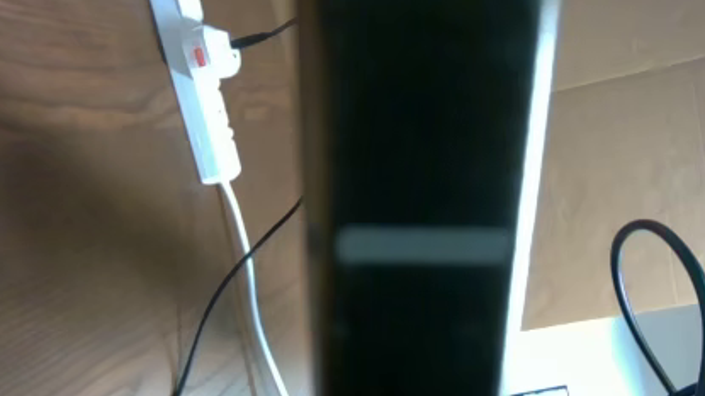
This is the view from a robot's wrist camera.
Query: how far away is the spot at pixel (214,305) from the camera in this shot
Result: 55.5 cm
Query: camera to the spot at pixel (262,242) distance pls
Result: 71.5 cm
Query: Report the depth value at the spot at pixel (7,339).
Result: 31.9 cm
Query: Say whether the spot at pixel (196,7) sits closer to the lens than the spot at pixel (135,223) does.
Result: No
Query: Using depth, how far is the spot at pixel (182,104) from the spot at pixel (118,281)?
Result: 21.6 cm
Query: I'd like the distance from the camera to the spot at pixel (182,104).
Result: 57.2 cm
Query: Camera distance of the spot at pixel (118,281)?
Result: 42.1 cm
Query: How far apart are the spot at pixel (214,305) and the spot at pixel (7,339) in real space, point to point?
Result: 24.4 cm
